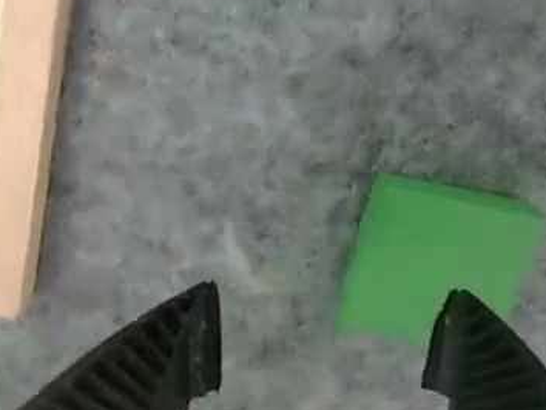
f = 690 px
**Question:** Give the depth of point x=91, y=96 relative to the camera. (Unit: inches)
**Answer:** The depth is 5.5 in.

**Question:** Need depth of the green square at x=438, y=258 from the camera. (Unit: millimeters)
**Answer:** It's 143 mm away.

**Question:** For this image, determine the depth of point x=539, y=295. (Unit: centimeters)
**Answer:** Roughly 15.9 cm.

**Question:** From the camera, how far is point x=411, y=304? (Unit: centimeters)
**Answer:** Maybe 14.8 cm.

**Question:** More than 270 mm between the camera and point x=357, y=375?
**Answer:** no

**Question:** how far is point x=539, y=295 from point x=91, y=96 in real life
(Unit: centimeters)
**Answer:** That's roughly 10.8 cm.

